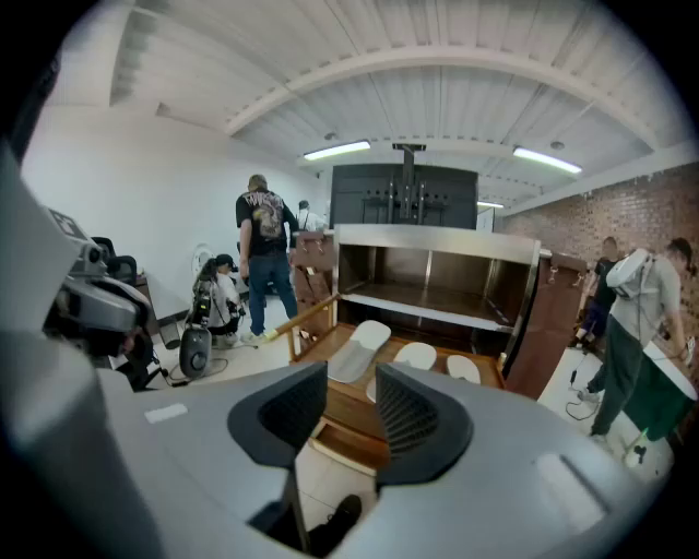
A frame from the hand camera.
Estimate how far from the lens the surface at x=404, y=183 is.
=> Looks like 106.0 cm.
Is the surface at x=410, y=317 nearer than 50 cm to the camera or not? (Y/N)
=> N
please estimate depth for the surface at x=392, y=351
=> Maybe 54.1 cm.
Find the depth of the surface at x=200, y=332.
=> Maybe 104.7 cm.
